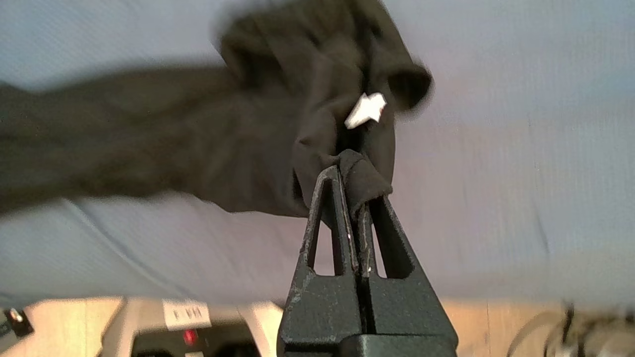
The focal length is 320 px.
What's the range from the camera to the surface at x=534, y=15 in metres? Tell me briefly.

About 0.374 m from the camera.

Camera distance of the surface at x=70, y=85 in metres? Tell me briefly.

Depth: 0.390 m.

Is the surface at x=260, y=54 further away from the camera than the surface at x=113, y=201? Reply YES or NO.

NO.

